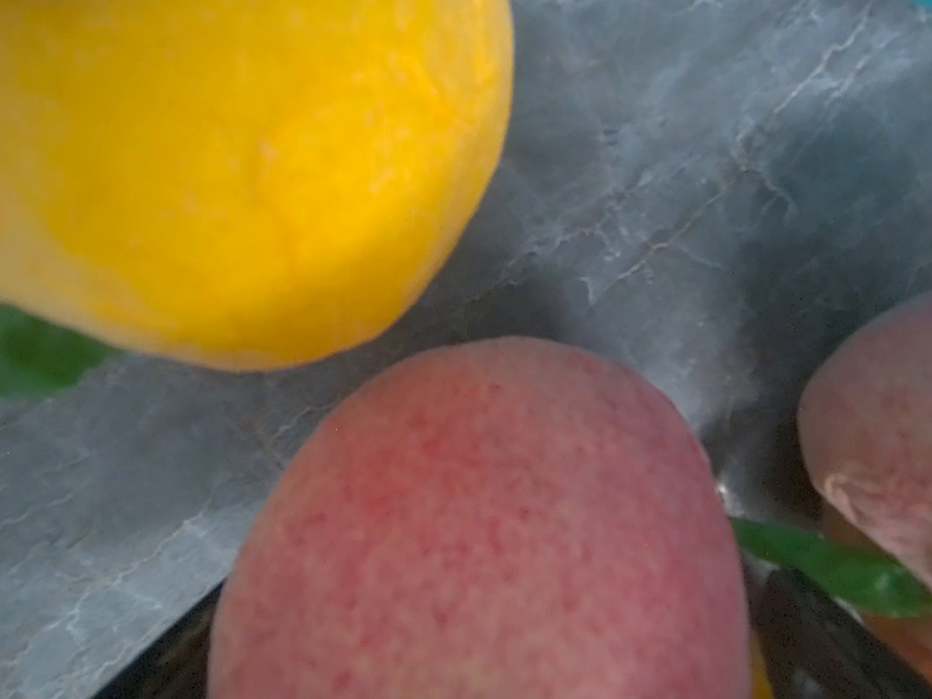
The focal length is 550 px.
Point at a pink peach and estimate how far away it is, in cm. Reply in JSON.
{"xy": [477, 534], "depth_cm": 5.7}
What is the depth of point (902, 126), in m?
0.123
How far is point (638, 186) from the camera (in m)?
0.115
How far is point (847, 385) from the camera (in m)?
0.100
